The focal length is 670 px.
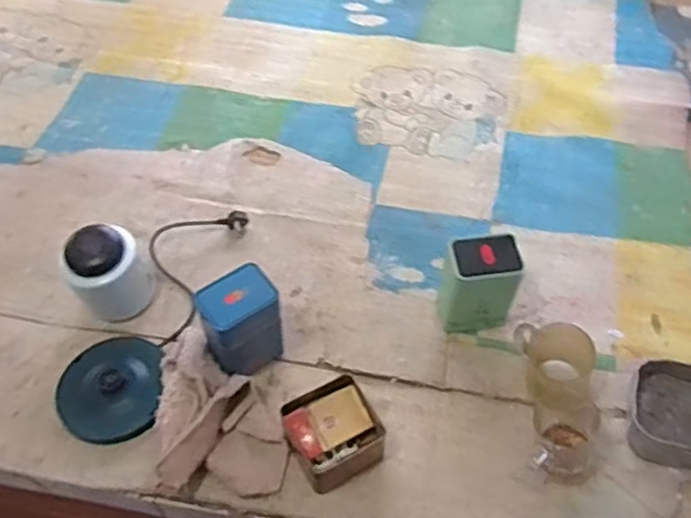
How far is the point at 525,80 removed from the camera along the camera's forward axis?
3.799ft

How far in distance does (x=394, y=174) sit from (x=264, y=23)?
452 mm

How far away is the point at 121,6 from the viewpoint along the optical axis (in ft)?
4.319

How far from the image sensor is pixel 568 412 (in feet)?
2.632

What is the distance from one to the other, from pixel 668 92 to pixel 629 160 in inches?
7.13

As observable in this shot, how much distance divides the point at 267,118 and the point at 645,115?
63.0cm

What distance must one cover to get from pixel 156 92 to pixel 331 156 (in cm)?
33.7

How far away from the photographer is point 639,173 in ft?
3.342

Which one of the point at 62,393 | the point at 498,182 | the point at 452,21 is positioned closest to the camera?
the point at 62,393

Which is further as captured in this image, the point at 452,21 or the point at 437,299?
the point at 452,21

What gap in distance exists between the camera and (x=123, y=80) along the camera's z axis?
119.6 cm

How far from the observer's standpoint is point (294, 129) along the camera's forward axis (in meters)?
1.116

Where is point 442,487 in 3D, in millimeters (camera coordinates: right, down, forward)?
(114, 265, 785)

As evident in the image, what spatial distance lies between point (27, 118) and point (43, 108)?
0.099 ft

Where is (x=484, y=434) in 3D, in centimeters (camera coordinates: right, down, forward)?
(17.0, 21.5, 81.7)

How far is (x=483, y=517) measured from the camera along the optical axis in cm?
75.6

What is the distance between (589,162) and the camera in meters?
1.036

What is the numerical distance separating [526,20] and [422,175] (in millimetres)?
437

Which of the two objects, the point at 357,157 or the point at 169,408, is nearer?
the point at 169,408

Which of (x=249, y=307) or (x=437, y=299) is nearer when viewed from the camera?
(x=249, y=307)

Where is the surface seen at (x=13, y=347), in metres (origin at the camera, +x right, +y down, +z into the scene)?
(-0.423, 0.112, 0.901)

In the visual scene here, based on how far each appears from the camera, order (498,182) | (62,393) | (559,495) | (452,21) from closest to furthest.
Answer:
(559,495) → (62,393) → (498,182) → (452,21)

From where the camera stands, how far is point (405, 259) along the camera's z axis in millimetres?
962
